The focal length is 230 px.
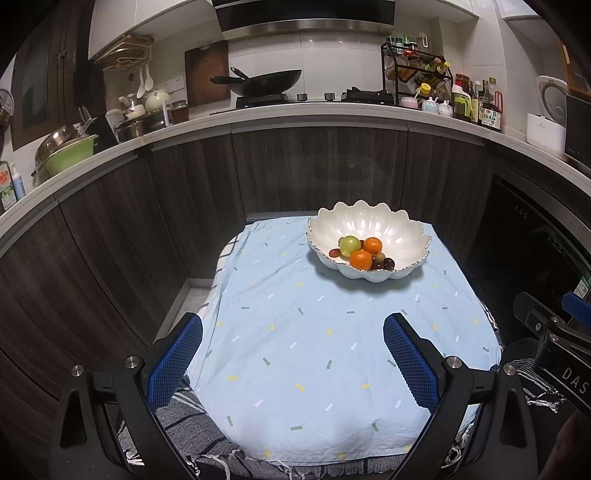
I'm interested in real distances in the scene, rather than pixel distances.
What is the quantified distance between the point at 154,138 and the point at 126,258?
0.452m

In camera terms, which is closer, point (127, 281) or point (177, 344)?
point (177, 344)

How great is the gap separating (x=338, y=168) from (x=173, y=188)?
640 millimetres

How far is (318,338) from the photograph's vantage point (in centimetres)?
35.1

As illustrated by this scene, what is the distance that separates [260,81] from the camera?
70.8cm

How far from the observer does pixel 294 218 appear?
68.5 centimetres

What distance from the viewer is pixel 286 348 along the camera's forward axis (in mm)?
339

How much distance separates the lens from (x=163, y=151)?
70.2 cm

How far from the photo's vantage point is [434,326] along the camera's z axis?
1.102 ft

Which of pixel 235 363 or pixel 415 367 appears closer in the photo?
pixel 415 367

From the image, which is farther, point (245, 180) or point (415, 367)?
point (245, 180)

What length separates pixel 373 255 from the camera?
497mm

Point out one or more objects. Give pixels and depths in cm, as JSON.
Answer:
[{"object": "green fruit", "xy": [350, 246], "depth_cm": 48.3}, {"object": "counter", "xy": [296, 115], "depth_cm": 60.6}, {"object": "wok", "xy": [266, 83], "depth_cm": 72.4}, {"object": "bowl", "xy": [369, 225], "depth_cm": 58.8}, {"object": "cloth", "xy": [314, 351], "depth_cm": 33.2}]

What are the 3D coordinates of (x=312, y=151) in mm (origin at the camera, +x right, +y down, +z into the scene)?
(65, -328, 695)

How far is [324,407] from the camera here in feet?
0.829

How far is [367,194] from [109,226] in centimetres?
89.9

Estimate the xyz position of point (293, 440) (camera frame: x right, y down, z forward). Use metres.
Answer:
(0.001, 0.242, 0.216)

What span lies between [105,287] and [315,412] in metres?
0.702
